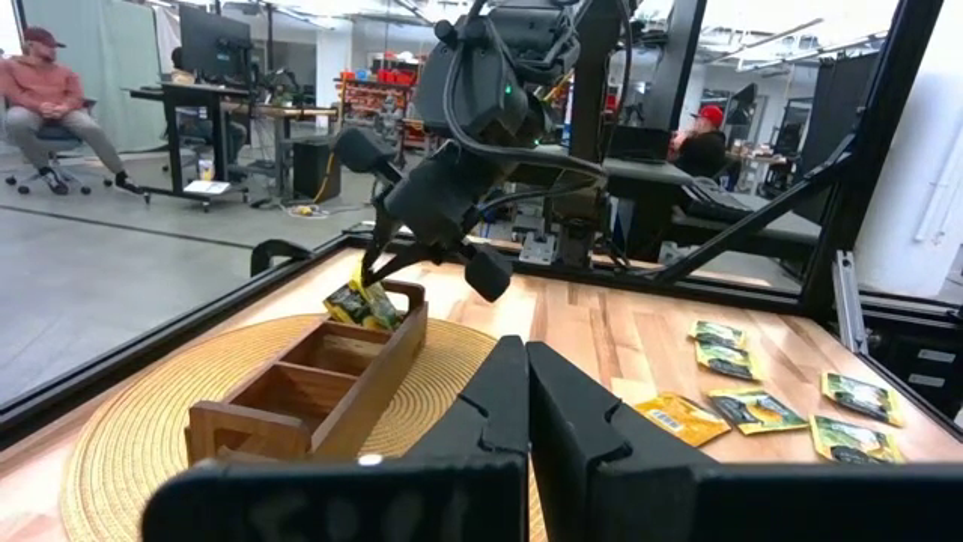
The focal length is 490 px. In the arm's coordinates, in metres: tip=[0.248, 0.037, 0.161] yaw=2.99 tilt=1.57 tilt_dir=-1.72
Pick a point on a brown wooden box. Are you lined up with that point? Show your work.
Brown wooden box: at (309, 395)
Going straight down, the gripper lands: below the image
Error right in the image ≈ -0.125 m
Error up in the image ≈ 0.209 m
Image right, in the arm's axes = (cos(yaw), sin(yaw)) = (cos(2.99), sin(2.99)) = (-0.989, 0.151)
Image up, in the arm's axes = (-sin(yaw), cos(yaw)) = (-0.151, -0.989)
Move = error right × image right + error up × image up = -0.125 × (-0.989, 0.151) + 0.209 × (-0.151, -0.989) = (0.092, -0.226) m
New position = tip + move = (0.248, 0.037) + (0.092, -0.226) = (0.340, -0.189) m
Length of the move = √(0.092² + (-0.226)²) = 0.244 m
Lined up (within 0.02 m)? 0.244 ≥ 0.02, so no
